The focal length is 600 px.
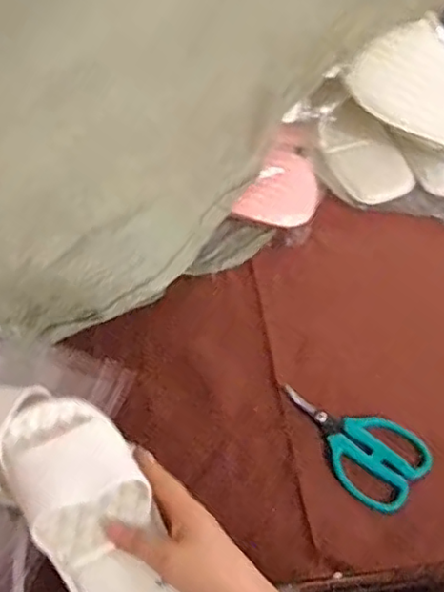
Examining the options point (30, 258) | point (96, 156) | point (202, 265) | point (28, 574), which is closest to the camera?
point (28, 574)

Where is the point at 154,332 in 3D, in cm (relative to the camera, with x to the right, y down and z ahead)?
(-7.2, 3.9, 64.1)

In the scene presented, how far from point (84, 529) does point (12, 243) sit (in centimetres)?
27.0

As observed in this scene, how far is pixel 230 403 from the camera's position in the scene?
0.598 m

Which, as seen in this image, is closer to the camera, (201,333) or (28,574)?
(28,574)

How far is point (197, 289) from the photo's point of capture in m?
0.682

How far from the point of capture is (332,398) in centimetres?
61.2

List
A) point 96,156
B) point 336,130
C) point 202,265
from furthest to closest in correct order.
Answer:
point 336,130, point 202,265, point 96,156

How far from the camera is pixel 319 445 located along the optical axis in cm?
56.6

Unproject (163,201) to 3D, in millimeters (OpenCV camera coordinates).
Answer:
(-64, -103, 667)

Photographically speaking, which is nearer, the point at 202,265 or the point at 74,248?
the point at 74,248

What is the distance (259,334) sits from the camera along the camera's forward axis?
2.140 ft

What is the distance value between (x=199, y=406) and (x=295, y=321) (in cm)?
15.7

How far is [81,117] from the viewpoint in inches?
24.90

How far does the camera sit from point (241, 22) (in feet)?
2.305

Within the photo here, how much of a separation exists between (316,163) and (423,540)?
1.531ft

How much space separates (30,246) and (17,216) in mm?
32

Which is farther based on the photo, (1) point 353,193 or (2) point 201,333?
(1) point 353,193

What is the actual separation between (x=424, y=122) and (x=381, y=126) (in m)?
0.080

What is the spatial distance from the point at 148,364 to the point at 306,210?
0.943 feet

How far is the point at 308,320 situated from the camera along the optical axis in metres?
0.686

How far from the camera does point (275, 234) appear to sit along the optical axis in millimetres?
746

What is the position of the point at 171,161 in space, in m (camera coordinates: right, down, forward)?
(-0.057, -0.148, 0.677)
